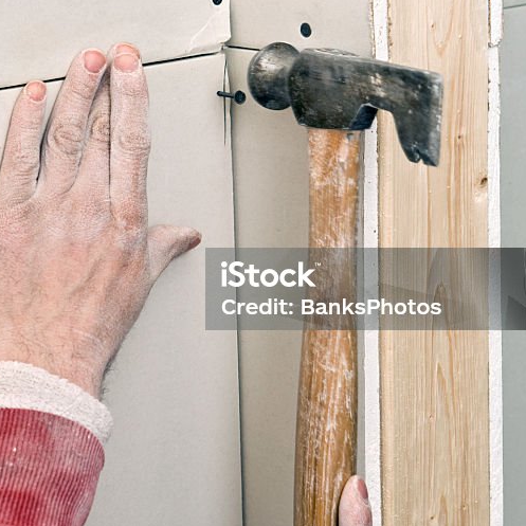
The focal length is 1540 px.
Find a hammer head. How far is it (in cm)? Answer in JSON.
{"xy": [350, 93], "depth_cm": 95.5}
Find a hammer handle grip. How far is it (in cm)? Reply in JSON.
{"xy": [326, 357], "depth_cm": 98.3}
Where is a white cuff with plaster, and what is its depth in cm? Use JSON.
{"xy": [33, 395], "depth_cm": 91.3}
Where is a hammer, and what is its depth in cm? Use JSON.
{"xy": [334, 216], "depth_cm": 97.5}
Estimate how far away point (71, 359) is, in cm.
93.9
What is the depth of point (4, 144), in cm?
95.0
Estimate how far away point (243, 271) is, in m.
1.111
